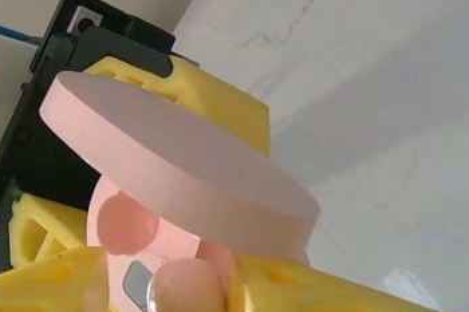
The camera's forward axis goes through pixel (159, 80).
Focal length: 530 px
Input: quick one: x, y, z of the earbud from the camera in mm? axes x forward, y left, z up.
Output: (90, -5, -38)
Input: How would the fingertips need to move, in mm along the camera axes x forward, y left, z up, to reach the lid? Give x, y, z.
Output: (-7, -2, 23)
